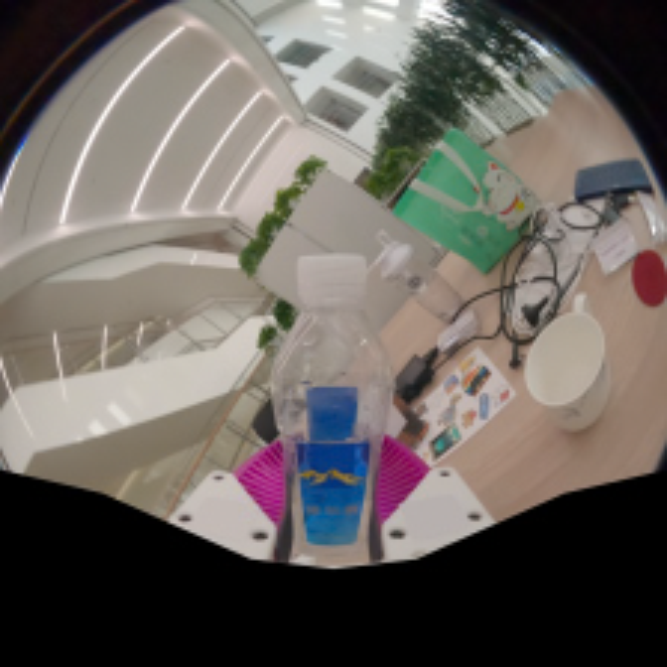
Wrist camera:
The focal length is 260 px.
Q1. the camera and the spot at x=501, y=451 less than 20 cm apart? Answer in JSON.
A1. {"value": false}

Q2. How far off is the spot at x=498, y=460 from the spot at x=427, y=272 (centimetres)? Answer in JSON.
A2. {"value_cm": 38}

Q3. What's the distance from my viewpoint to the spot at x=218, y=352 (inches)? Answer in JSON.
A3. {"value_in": 174}

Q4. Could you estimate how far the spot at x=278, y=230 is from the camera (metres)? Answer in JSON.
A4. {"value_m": 2.90}

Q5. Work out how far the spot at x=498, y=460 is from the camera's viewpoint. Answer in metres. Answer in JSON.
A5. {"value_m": 0.23}

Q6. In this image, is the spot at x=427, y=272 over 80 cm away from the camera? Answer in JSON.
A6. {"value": false}

